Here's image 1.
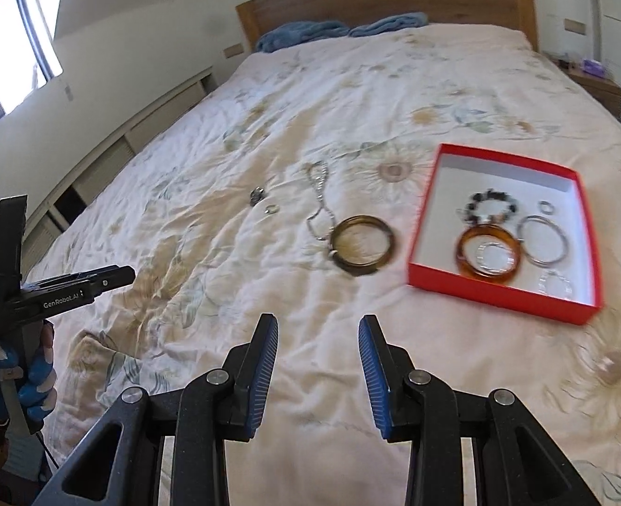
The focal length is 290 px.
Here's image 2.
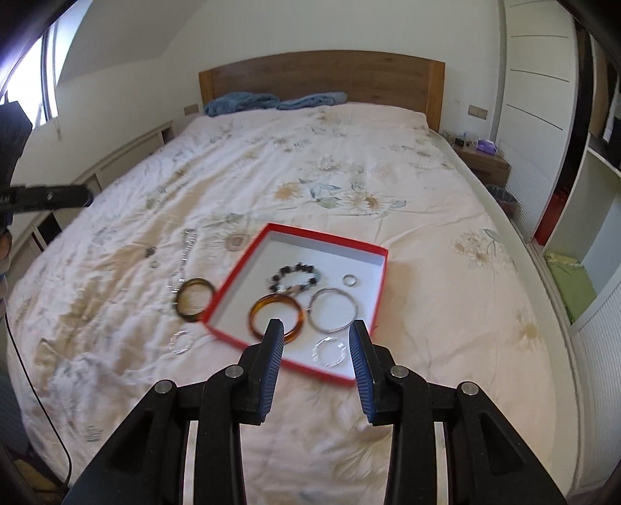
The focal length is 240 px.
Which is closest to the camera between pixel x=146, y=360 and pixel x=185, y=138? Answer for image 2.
The closer one is pixel x=146, y=360.
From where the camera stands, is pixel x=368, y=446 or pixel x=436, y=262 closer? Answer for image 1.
Looks like pixel x=368, y=446.
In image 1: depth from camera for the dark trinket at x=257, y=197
Around 45.9 cm.
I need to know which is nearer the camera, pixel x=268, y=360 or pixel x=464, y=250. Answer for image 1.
Pixel x=268, y=360, I think.
